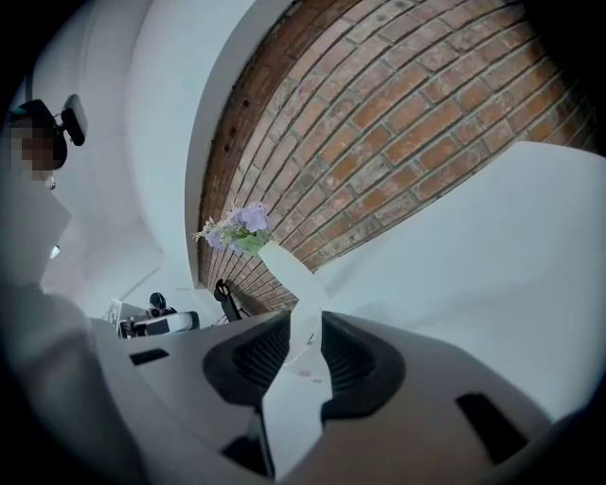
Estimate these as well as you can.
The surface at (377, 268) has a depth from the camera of 0.305 meters.
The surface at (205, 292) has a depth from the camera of 1.972 meters.
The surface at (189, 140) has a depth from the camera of 0.360 meters.
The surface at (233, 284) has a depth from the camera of 1.225 meters.
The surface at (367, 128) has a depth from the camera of 0.279 meters.
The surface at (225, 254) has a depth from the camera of 0.975 meters.
